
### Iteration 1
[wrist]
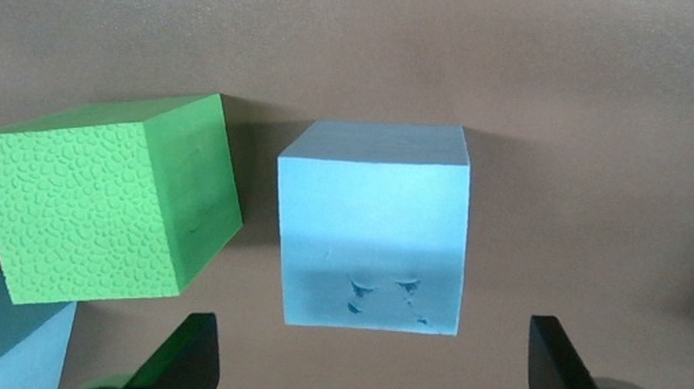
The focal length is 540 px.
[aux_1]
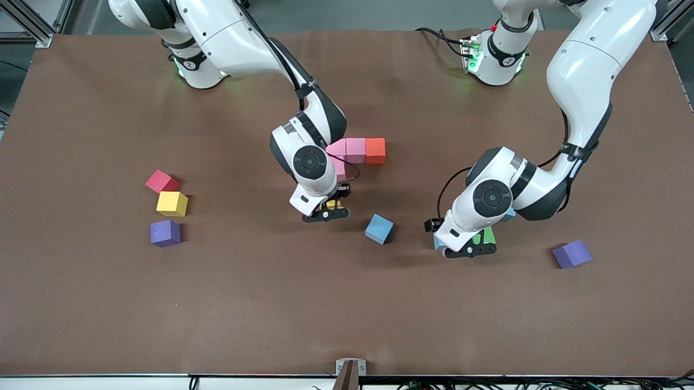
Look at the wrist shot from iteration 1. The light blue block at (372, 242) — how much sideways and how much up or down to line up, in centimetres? 0.1 cm left, 3.0 cm up

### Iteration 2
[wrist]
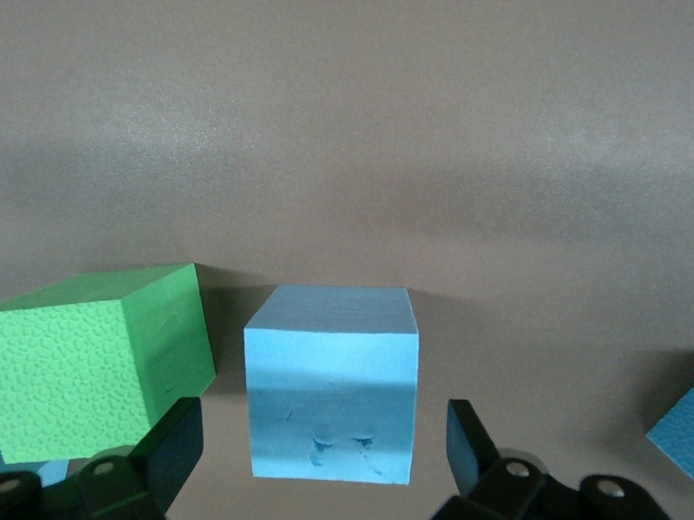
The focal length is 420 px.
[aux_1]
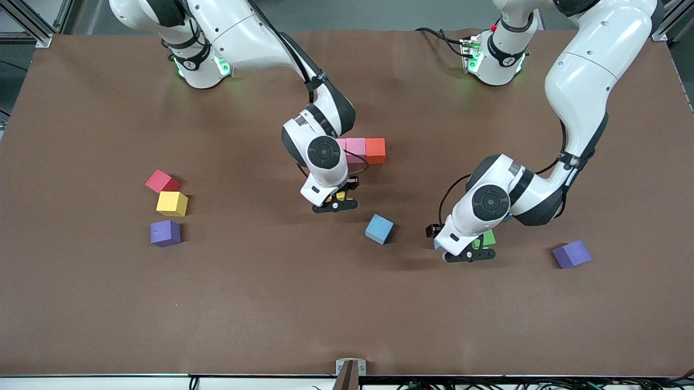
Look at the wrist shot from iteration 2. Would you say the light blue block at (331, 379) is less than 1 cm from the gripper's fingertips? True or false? False
